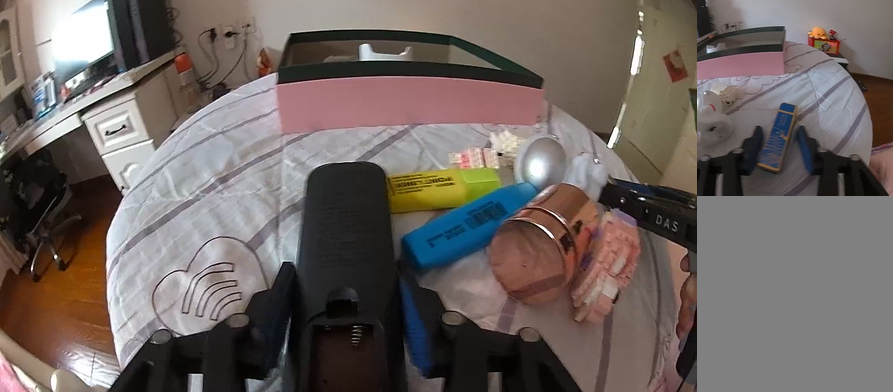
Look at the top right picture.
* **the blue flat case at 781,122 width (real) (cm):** 2
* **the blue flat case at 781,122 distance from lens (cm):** 11
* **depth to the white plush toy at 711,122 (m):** 0.09
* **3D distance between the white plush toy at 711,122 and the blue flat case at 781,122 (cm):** 7
